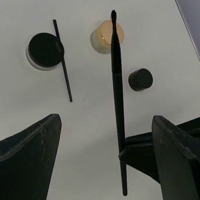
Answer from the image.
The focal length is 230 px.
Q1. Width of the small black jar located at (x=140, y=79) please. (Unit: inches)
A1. ~2.1 inches.

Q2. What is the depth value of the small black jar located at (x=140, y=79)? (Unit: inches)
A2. ~19.3 inches.

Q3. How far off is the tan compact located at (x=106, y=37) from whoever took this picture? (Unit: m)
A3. ~0.447 meters.

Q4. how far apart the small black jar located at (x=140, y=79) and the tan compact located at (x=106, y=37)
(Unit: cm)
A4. ~11.4 centimeters.

